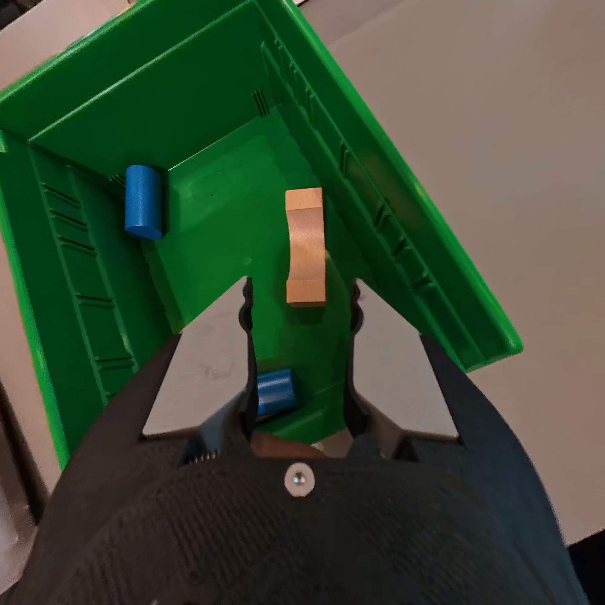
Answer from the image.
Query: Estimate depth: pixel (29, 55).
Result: ~32.4 cm
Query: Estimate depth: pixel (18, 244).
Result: ~15.2 cm
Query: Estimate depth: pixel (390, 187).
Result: ~13.1 cm
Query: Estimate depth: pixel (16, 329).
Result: ~26.5 cm
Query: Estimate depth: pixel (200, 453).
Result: ~6.4 cm
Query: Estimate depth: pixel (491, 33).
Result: ~22.9 cm
